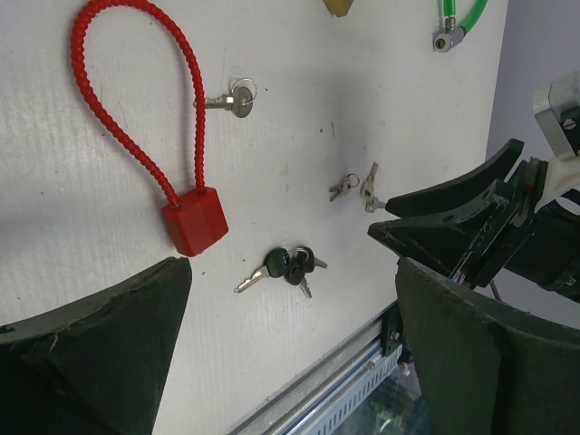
**Question:** If this photo were printed on thin paper and viewed from the back against a light, which side would the red lock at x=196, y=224 be on, right or left?
**Answer:** right

**Question:** Turning the camera which way, left or right, would succeed in moving the red lock toward the centre of the frame?
**Answer:** left

